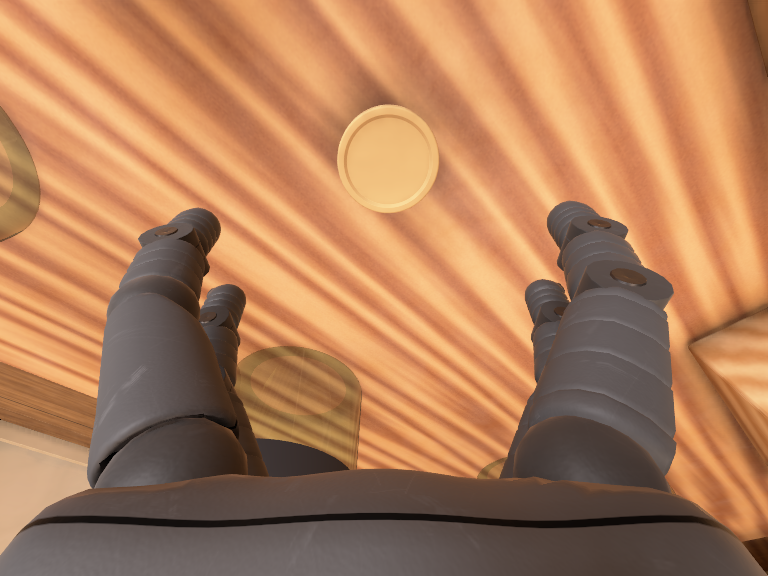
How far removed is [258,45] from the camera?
228 millimetres

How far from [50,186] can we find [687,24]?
54.1 centimetres

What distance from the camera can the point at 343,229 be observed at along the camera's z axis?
313 millimetres

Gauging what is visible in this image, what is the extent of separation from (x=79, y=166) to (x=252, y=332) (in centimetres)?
23.0

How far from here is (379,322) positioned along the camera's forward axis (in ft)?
1.265

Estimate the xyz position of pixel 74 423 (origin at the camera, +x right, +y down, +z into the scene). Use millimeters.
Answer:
(-1922, 842, 1913)

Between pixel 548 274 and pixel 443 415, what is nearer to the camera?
pixel 548 274

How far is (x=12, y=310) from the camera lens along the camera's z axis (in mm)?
375

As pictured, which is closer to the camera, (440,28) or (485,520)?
(485,520)

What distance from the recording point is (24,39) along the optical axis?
22.6 centimetres

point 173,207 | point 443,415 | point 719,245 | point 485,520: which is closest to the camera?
point 485,520

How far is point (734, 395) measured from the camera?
37.1 cm

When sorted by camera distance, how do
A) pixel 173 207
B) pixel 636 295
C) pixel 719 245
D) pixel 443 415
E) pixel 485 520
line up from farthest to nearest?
1. pixel 443 415
2. pixel 719 245
3. pixel 173 207
4. pixel 636 295
5. pixel 485 520

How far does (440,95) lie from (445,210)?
0.317 ft

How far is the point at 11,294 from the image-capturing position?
36.1 cm

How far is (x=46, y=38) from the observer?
225mm

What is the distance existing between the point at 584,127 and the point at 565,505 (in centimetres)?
31.3

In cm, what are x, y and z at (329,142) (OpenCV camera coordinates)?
(-4.7, -12.5, 26.6)

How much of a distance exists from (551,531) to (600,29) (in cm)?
31.7

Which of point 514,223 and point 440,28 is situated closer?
point 440,28

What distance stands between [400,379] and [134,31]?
0.442 m

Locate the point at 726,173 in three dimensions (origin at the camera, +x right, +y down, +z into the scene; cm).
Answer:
(31.2, -10.4, 28.0)

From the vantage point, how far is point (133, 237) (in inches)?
12.52
